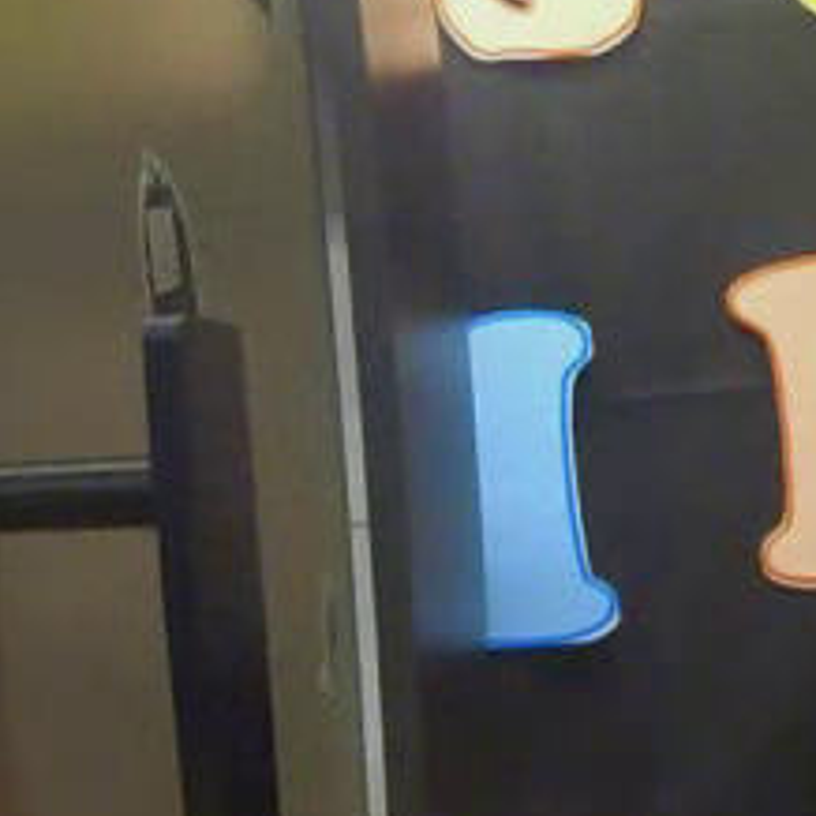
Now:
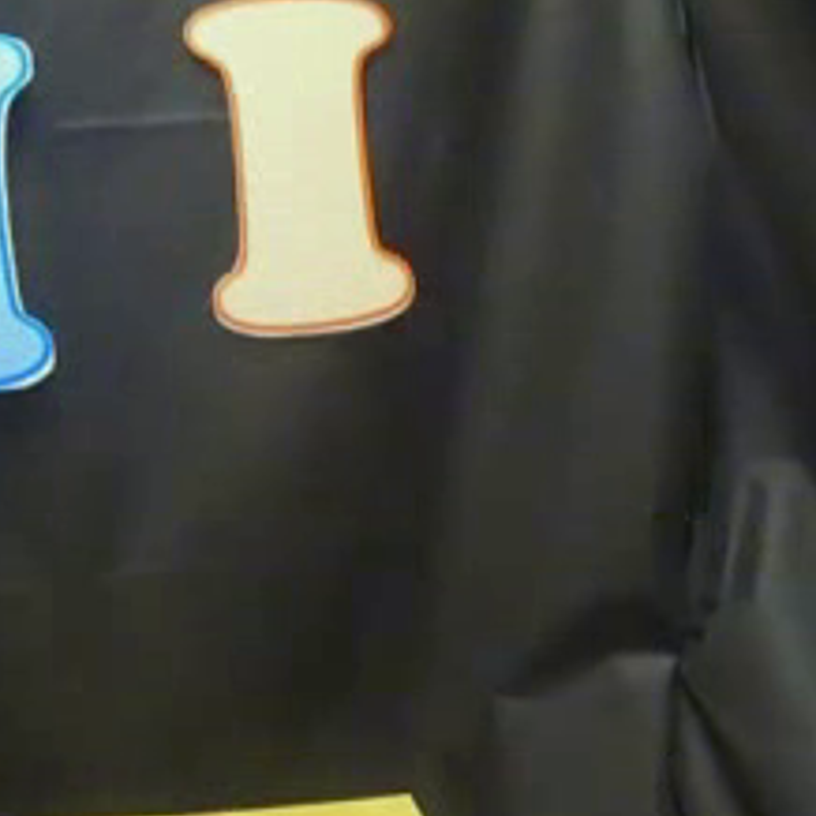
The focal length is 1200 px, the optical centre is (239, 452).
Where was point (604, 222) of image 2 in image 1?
out of view
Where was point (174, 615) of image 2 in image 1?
out of view
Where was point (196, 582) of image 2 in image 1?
out of view
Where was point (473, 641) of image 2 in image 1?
out of view
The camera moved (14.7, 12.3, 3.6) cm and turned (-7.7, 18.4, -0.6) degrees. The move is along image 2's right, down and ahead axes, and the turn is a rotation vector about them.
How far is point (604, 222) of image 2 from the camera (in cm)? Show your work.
Match in image 1: out of view, so can't triangulate
Depth by eye ~ 108.1 cm
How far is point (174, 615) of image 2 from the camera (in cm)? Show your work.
Match in image 1: out of view, so can't triangulate
Depth by eye ~ 104.8 cm
